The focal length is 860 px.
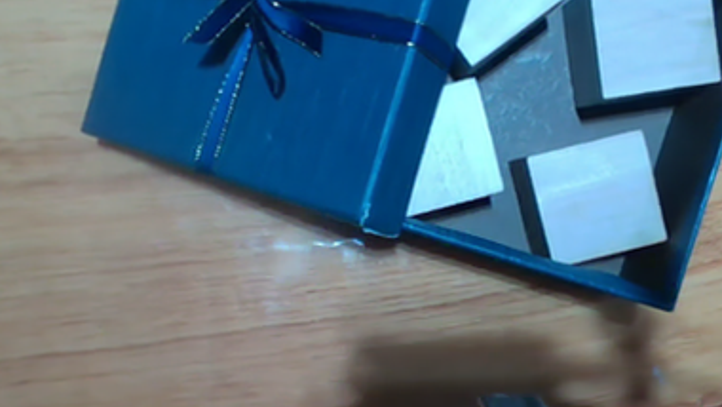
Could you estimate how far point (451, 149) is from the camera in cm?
36.3

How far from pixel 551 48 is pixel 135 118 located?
0.642 ft

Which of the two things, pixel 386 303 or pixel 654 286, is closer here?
pixel 654 286

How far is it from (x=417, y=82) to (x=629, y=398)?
20.4 cm

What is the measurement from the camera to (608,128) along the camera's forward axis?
0.412 metres

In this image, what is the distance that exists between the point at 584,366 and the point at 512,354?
36 millimetres

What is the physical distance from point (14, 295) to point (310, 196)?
178mm

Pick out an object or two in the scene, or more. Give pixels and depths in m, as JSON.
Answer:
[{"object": "outer casing", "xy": [295, 35], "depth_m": 0.337}, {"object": "gift box", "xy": [694, 158], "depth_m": 0.367}]

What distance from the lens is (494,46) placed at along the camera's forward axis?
0.364 m

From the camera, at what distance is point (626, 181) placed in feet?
1.198

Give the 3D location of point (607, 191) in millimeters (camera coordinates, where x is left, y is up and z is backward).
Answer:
(-105, 5, -365)

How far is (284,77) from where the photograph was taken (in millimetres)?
340

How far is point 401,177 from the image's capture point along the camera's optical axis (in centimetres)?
33.3

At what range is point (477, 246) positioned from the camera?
354 mm

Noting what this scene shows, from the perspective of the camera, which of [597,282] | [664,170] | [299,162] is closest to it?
[299,162]

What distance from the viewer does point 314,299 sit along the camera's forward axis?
1.372 feet

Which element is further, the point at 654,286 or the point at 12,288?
the point at 12,288

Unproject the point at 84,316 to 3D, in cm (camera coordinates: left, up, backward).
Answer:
(13.4, -5.5, -41.7)
